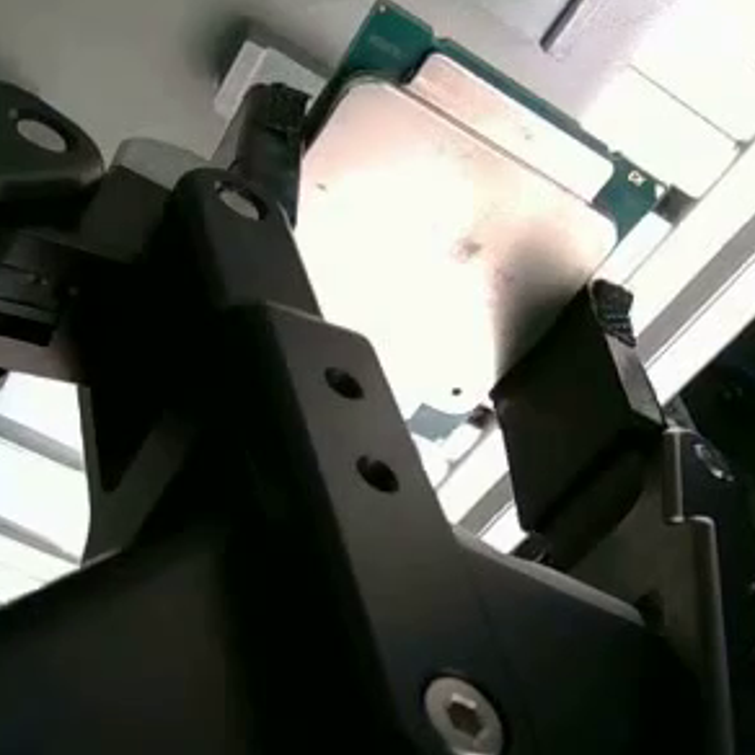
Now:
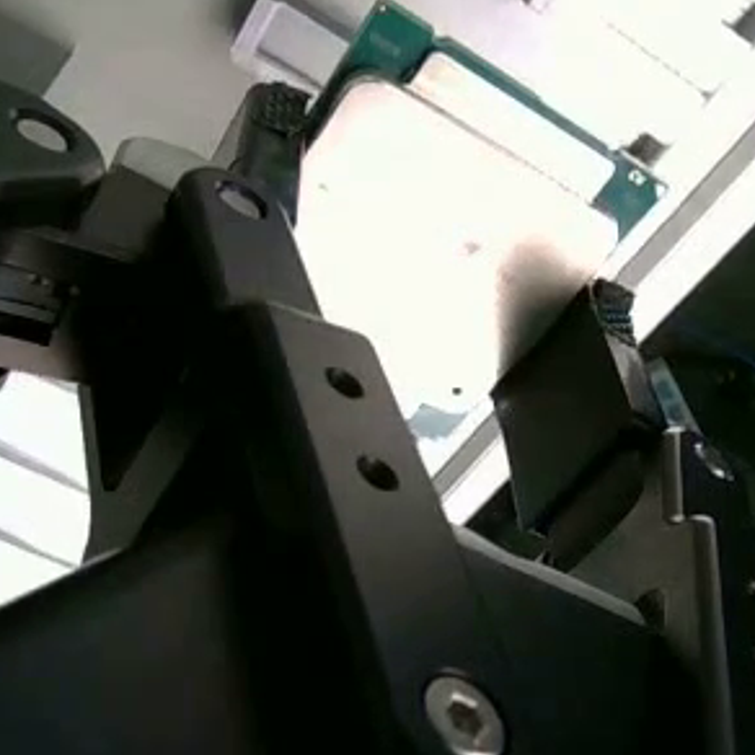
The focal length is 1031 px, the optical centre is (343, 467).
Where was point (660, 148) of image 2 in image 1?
[689, 202]
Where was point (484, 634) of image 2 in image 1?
on the gripper
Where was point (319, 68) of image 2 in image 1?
hidden
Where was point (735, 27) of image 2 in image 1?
out of view
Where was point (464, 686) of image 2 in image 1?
on the gripper
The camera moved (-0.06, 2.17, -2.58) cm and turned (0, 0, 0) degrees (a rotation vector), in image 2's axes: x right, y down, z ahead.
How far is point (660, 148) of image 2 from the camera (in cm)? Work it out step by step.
Match in image 1: (689, 202)
Lens distortion: small
With the camera's turn undone = (689, 202) rotated by (0, 0, 0) degrees = (689, 202)
Disparity in y = 202 - 148 = 54 px
Pixels from centre = 202 - 467 = -265 px
Depth = (focal length * move down - pixels from centre * move ahead) / disparity = (1031 * 2.17 - (-265) * (-2.58)) / 54 = (2237.27 - 683.7) / 54 = 1553.57 / 54 = 28.8 cm
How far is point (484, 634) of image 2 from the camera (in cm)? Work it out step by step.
Match in image 1: it moves with the camera, so can't triangulate
Depth ~ 7.7 cm
